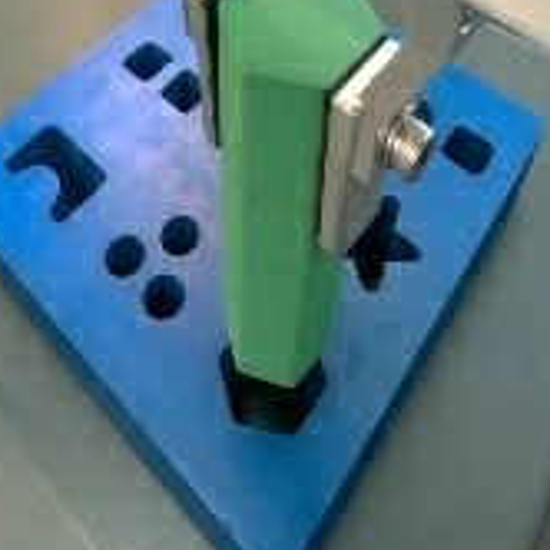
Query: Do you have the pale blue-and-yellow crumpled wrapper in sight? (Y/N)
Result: N
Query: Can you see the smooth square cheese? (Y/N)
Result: N
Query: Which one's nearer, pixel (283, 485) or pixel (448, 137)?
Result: pixel (283, 485)
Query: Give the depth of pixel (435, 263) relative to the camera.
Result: 24.0 cm
